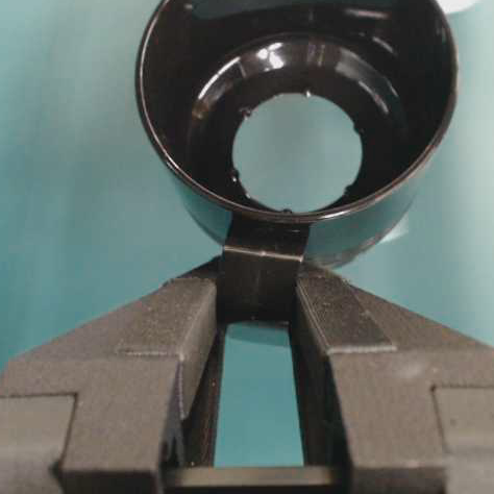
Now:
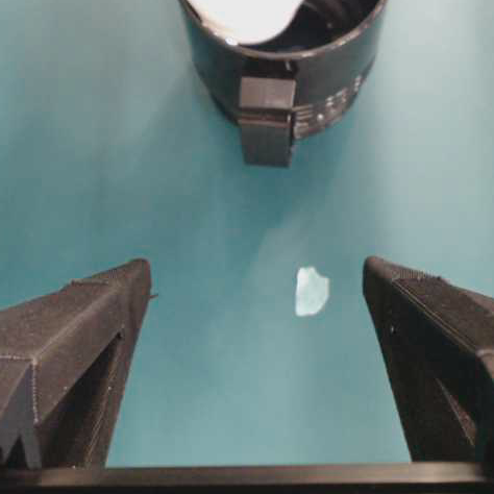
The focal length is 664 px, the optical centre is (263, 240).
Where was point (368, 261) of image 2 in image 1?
moved
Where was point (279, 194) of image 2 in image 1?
hidden
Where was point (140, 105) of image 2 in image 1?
hidden
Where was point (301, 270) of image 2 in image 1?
hidden
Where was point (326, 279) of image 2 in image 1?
hidden
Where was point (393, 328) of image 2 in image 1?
on the gripper
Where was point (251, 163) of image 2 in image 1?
hidden
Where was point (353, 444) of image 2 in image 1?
out of view
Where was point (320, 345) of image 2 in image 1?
out of view
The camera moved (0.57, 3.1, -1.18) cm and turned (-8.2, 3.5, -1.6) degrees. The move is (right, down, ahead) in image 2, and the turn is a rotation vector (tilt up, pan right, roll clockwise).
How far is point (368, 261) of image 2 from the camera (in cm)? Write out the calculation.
Match in image 1: it moved, so can't triangulate
Estimated depth ≈ 15.8 cm
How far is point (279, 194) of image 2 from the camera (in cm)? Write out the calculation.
Match in image 1: hidden, so can't triangulate
Estimated depth ≈ 25.4 cm
